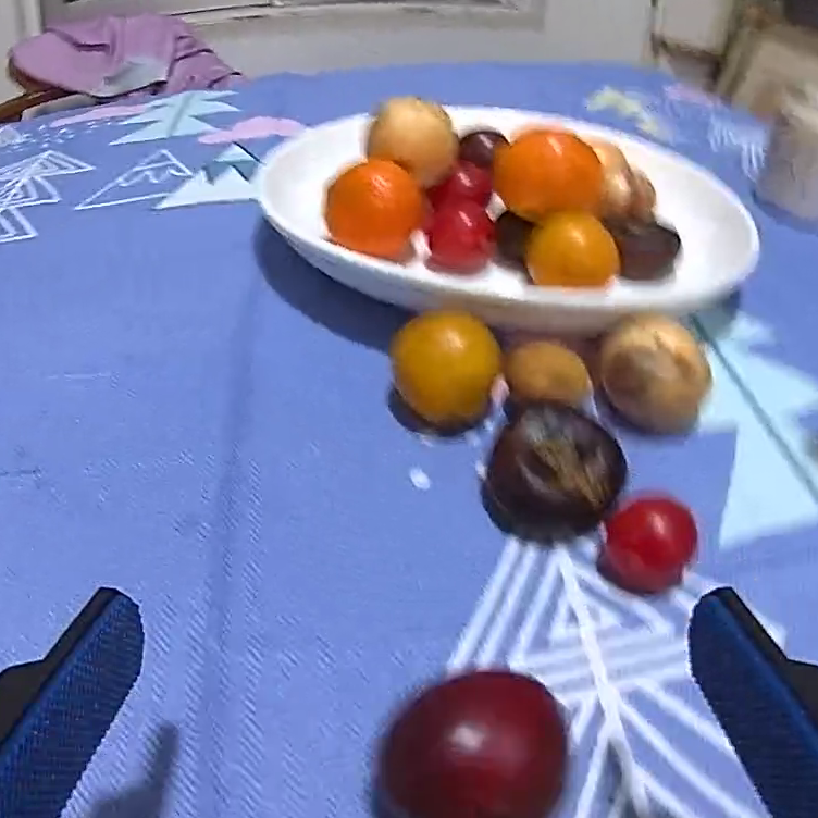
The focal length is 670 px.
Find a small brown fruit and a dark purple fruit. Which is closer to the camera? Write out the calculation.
Small brown fruit: at (546, 374), depth ≈ 22.5 cm
Dark purple fruit: at (555, 472), depth ≈ 19.2 cm
Compare the depths: 19.2 < 22.5
Closer to the camera: dark purple fruit
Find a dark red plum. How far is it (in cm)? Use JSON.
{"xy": [475, 757], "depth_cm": 11.1}
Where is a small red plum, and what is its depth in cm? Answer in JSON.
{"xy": [649, 543], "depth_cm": 17.2}
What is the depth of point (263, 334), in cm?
27.2
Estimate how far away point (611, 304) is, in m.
0.232
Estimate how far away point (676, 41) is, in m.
1.397
